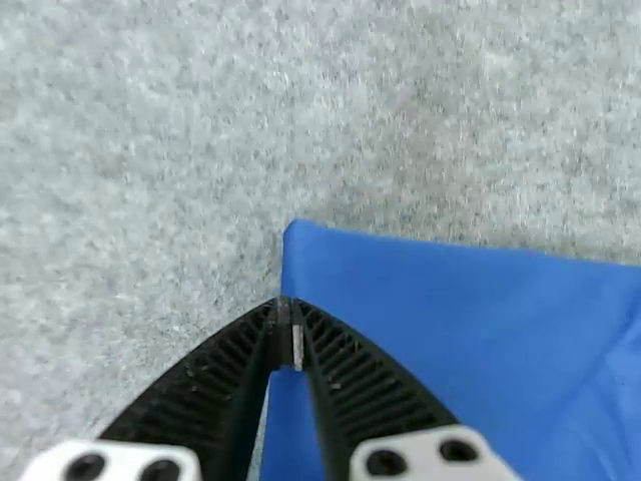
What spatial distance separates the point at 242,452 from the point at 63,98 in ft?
0.41

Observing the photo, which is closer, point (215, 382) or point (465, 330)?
point (215, 382)

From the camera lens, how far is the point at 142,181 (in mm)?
153

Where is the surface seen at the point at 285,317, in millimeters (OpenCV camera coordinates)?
(-7, 22, 124)

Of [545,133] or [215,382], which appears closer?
[215,382]

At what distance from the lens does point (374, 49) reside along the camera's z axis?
17.2cm

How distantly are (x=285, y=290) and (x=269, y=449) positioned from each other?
49mm

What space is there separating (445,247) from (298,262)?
0.174ft

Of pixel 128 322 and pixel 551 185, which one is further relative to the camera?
pixel 551 185

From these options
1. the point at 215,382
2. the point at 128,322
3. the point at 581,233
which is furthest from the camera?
the point at 581,233

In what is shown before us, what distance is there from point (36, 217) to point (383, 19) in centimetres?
14.0

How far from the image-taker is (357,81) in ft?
0.56

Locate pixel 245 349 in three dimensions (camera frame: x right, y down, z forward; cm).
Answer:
(-1.5, 2.7, 10.9)

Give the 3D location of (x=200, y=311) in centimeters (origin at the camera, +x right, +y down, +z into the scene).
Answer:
(-3.6, 2.5, 15.2)

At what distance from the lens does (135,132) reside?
0.505 feet

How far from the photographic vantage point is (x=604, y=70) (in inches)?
7.67

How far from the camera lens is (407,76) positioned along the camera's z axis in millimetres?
173

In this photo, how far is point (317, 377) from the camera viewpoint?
9.7 centimetres

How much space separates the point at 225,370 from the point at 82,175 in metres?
0.09

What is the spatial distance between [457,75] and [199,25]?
9.8cm

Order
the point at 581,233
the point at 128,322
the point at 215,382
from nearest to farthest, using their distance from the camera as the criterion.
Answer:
the point at 215,382 → the point at 128,322 → the point at 581,233

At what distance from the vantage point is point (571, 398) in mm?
165

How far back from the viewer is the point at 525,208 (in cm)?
18.3
